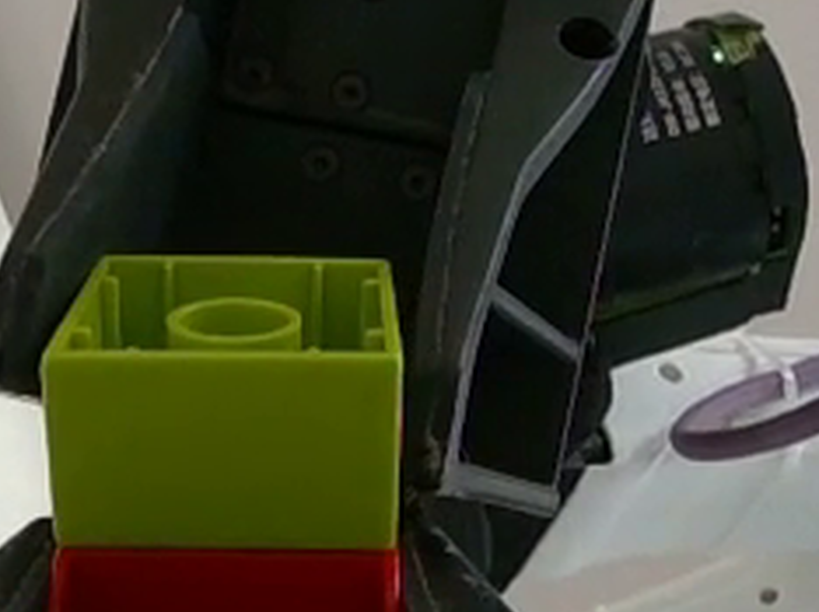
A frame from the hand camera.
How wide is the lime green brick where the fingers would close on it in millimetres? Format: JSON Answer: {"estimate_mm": 31}
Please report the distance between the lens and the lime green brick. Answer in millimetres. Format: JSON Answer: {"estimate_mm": 121}
